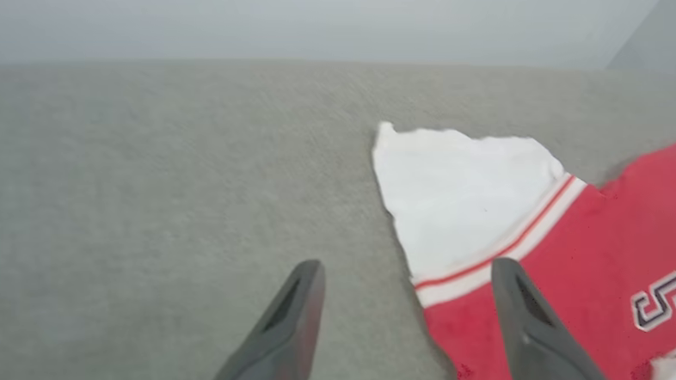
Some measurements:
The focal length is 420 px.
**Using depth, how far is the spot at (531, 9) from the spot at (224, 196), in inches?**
Best guess: 19.3 inches.

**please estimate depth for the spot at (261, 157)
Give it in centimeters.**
Approximately 28.4 centimeters.

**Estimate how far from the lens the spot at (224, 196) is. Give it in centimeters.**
Maybe 26.4 centimeters.

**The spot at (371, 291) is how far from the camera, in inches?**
About 9.3 inches.

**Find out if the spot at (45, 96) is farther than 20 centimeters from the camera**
Yes

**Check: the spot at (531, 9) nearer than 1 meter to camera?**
Yes

